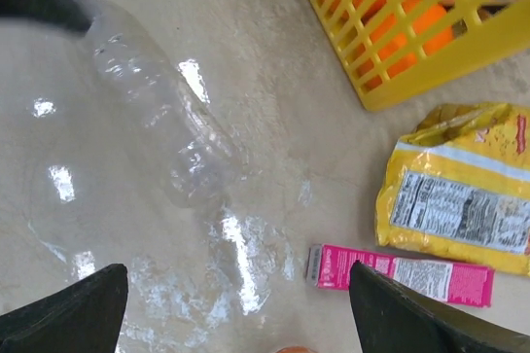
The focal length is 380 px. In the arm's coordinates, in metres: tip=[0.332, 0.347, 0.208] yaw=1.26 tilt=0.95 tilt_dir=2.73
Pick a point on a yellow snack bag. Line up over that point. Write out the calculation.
Yellow snack bag: at (460, 197)
Spot straight below the gripper: (209, 260)
Offset right in the image ≈ 0.217 m
Offset up in the image ≈ 0.055 m
Image right, in the arm's axes = (cos(yaw), sin(yaw)) = (cos(1.26), sin(1.26)) = (0.306, 0.952)
Image up, in the arm's axes = (-sin(yaw), cos(yaw)) = (-0.952, 0.306)
Move = offset right × image right + offset up × image up = 0.217 × (0.306, 0.952) + 0.055 × (-0.952, 0.306) = (0.014, 0.223) m
Target = tip + move = (0.332, 0.347) + (0.014, 0.223) = (0.346, 0.570) m
Length of the move = √(0.014² + 0.223²) = 0.223 m
Lined up before moving (within 0.02 m)? 0.223 ≥ 0.02, so no
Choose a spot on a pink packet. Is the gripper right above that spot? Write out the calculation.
Pink packet: at (449, 282)
Spot straight below the gripper: (209, 260)
Offset right in the image ≈ 0.210 m
Offset up in the image ≈ -0.020 m
Image right, in the arm's axes = (cos(yaw), sin(yaw)) = (cos(1.26), sin(1.26)) = (0.306, 0.952)
Image up, in the arm's axes = (-sin(yaw), cos(yaw)) = (-0.952, 0.306)
Move = offset right × image right + offset up × image up = 0.210 × (0.306, 0.952) + (-0.020) × (-0.952, 0.306) = (0.083, 0.194) m
Target = tip + move = (0.332, 0.347) + (0.083, 0.194) = (0.415, 0.541) m
Length of the move = √(0.083² + 0.194²) = 0.211 m
Lined up (within 0.02 m)? 0.211 ≥ 0.02, so no
